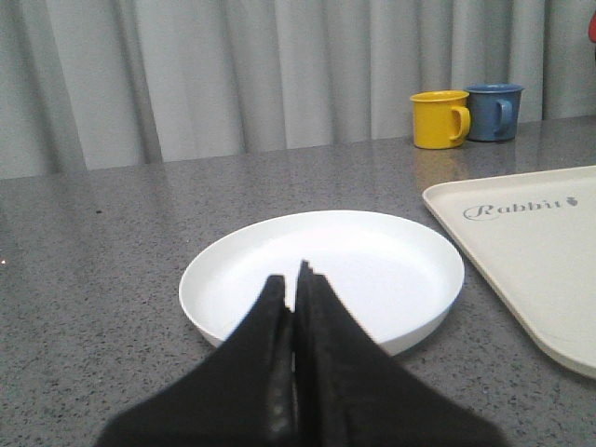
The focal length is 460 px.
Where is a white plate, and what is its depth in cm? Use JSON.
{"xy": [372, 270], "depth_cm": 33.3}
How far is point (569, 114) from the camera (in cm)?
73.2
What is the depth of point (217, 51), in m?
0.674
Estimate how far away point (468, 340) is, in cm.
25.0
